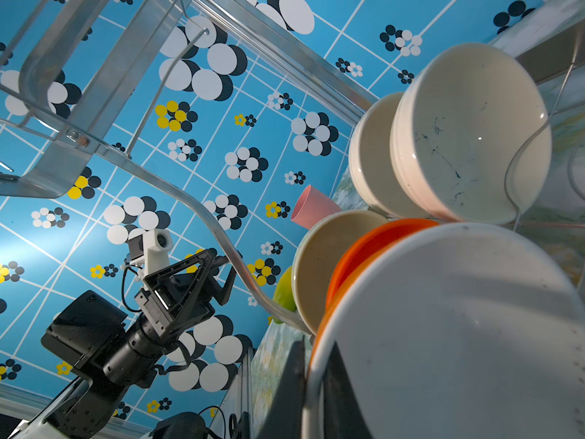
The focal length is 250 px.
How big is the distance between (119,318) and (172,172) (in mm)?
424

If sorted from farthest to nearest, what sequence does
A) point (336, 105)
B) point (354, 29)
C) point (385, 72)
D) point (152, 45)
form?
point (336, 105), point (385, 72), point (354, 29), point (152, 45)

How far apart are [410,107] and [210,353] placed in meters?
0.792

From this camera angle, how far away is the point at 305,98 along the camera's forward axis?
2.428 ft

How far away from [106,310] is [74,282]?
0.440 metres

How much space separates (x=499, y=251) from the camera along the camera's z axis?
92 millimetres

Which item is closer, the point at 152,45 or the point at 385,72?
the point at 152,45

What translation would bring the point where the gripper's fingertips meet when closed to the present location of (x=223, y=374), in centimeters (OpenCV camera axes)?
(-20.6, 38.0, 64.9)

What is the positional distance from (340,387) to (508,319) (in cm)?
9.2

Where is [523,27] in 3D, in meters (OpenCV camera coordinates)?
(0.299, -0.233, 0.298)

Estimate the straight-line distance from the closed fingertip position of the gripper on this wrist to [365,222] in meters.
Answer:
0.141

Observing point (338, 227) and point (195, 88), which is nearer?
point (338, 227)

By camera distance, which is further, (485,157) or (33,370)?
(33,370)

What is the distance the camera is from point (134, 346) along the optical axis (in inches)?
13.34

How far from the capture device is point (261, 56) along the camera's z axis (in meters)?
0.706

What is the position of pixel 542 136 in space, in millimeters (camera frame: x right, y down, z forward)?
(179, -56, 165)

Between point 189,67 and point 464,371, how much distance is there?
80.9 centimetres

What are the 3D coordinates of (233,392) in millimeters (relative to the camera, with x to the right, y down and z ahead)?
(-156, 434, 676)

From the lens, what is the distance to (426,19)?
0.414 meters

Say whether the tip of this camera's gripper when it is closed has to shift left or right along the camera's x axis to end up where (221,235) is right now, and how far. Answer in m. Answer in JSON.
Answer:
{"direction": "left", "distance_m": 0.077}

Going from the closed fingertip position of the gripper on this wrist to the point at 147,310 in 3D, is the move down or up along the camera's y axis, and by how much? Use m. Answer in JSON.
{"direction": "down", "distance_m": 0.054}

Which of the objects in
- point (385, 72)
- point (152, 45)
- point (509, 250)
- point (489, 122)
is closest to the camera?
point (509, 250)

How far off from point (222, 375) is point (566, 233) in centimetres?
82.1

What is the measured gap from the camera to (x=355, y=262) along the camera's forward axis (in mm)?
142

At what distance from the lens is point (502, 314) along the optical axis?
0.106 metres

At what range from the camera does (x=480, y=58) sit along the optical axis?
0.162 meters

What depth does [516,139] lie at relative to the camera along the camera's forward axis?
175 mm
